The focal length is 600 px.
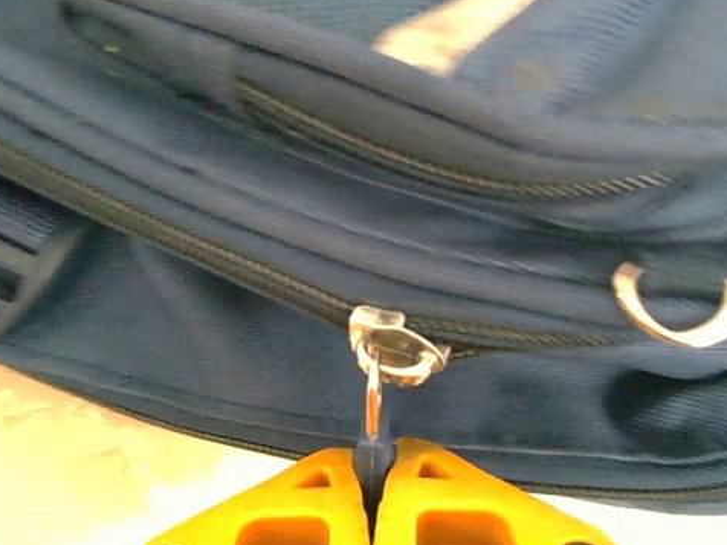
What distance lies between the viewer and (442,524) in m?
0.07

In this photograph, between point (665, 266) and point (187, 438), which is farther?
point (187, 438)

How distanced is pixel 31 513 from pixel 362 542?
0.13 m

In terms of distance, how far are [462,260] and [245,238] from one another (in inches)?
1.28

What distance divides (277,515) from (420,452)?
0.080 feet

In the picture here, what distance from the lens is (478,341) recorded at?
0.297 ft

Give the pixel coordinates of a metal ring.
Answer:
[678, 309]

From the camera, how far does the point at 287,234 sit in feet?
0.29

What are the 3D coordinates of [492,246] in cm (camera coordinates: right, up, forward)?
(1.9, 0.4, 8.9)

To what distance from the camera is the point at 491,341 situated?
3.55 inches

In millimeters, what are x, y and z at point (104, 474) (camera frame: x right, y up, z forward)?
(-70, -54, 162)

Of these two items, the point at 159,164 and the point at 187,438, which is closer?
the point at 159,164

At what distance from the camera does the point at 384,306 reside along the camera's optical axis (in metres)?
0.09

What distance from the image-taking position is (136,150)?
0.295 feet

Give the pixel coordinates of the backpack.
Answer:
(492, 200)

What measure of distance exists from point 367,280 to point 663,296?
0.145 ft

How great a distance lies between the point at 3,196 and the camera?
0.12 meters

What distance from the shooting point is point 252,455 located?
6.58 inches
